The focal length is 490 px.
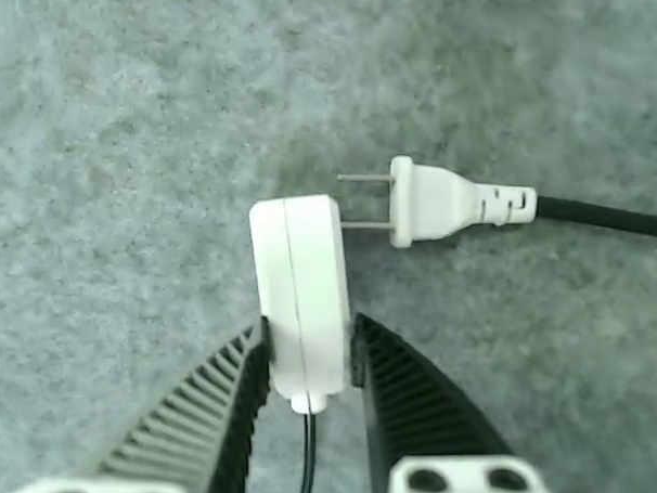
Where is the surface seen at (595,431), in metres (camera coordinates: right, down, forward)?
(0.078, 0.054, 0.144)

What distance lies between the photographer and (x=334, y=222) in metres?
0.122

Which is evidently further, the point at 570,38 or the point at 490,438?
the point at 570,38

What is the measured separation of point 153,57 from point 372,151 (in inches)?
2.54

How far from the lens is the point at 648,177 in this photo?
13.5cm

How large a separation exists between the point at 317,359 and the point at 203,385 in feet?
0.120

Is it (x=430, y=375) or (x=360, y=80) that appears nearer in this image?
(x=430, y=375)

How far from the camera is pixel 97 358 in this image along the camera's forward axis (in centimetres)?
14.3

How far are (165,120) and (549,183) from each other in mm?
107

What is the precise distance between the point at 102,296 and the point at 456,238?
102 mm

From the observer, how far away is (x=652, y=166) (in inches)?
5.32

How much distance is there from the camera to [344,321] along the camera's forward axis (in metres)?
0.126

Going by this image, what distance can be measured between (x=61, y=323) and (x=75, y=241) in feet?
0.081

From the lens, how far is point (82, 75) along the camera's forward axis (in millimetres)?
134

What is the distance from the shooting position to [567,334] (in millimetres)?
141

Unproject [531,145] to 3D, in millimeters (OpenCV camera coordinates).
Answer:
(55, -27, 135)

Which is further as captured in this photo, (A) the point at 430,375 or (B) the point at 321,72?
(B) the point at 321,72

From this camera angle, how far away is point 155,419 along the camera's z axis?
0.290ft

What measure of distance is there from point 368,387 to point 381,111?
7.4 centimetres

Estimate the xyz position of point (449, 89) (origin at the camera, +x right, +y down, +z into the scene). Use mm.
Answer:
(33, -43, 134)

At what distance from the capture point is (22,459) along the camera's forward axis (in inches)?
5.78
